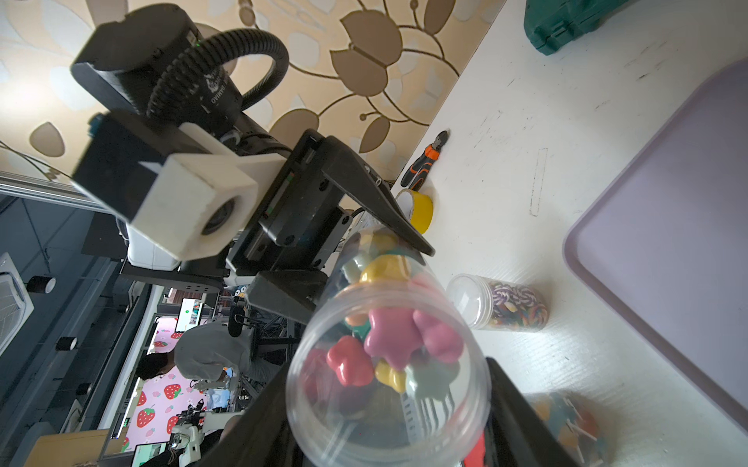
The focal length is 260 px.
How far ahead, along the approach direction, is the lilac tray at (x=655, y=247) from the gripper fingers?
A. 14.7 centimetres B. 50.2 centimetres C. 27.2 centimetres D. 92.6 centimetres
A.
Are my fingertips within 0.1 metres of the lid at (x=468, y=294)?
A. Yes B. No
B.
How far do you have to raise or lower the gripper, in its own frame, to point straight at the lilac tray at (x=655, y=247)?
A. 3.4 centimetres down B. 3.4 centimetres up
A.
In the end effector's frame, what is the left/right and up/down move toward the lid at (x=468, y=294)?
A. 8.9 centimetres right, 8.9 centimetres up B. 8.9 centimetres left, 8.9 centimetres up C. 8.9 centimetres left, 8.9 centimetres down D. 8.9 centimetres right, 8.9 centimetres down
D.
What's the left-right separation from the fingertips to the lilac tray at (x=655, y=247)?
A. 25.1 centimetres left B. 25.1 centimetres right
B.
